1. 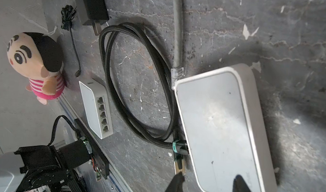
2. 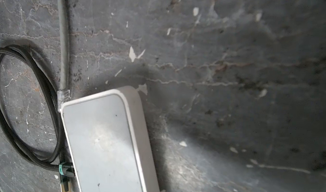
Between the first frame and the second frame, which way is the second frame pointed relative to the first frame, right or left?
right
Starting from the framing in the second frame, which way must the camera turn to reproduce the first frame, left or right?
left
